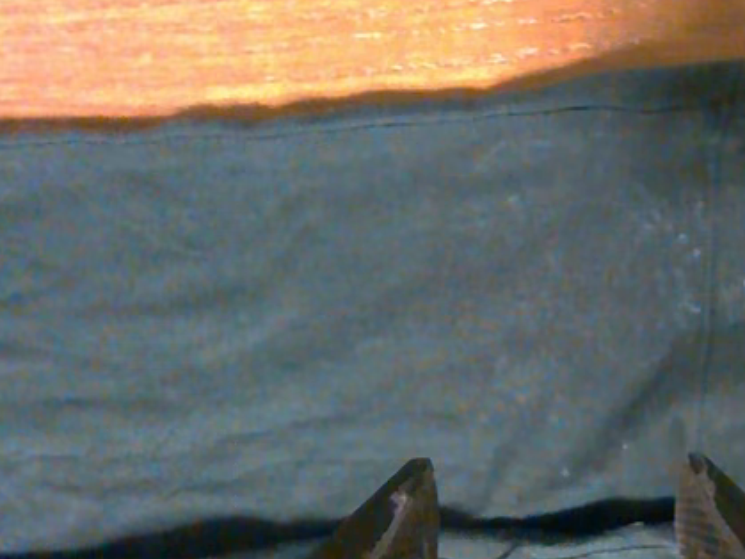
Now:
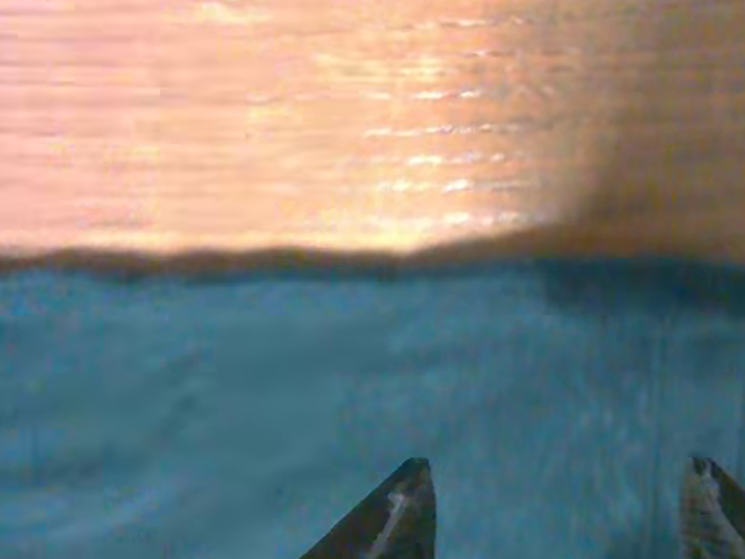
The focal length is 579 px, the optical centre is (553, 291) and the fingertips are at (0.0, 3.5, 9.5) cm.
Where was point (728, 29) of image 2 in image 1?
out of view
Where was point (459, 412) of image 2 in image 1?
[538, 228]
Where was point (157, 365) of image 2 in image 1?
[273, 203]
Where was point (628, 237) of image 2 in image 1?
[685, 56]
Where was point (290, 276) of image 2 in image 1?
[383, 112]
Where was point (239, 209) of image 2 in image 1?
[336, 57]
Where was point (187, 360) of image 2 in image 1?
[299, 197]
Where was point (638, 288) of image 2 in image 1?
[693, 94]
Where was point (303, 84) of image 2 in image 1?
out of view
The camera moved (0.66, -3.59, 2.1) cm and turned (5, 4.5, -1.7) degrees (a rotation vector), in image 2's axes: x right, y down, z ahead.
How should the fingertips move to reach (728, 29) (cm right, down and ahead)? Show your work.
In image 1: out of view, so can't triangulate
Depth ≈ 13.8 cm
Right of the camera = (x − centre x) × depth / focal length = (728 − 553) × 13.8 / 579 = 4.2 cm
Down from the camera = (y − centre y) × depth / focal length = (29 − 291) × 13.8 / 579 = -6.2 cm
From the fingertips = (right, down, depth) − fingertips = (4.2, -6.2, 13.8) − (0.0, 3.5, 9.5) = (4.2, -9.7, 4.3) cm
Would closing now pinch that exact spot? no
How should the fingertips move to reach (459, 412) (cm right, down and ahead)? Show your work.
In image 1: (538, 228)
Lens distortion: small
Corrected for the turn = (538, 228) rotated by (-5, -4.5, 1.7) degrees = (494, 278)
Parallax in y = 278 − 412 = -134 px
Pixels from centre = 278 − 291 = -13 px
Depth = (focal length × move down − pixels from centre × move ahead) / parallax = (579 × (-3.59) − (-13) × 2.1) / (-134) = (-2078.61 − (-27.3)) / (-134) = -2051.31 / (-134) = 15.3 cm
Right of the camera = (x − centre x) × depth / focal length = (459 − 553) × 15.3 / 579 = -2.5 cm
Down from the camera = (y − centre y) × depth / focal length = (412 − 291) × 15.3 / 579 = 3.2 cm
From the fingertips = (right, down, depth) − fingertips = (-2.5, 3.2, 15.3) − (0.0, 3.5, 9.5) = (-2.5, -0.3, 5.8) cm
Would closing now pinch that exact spot? no
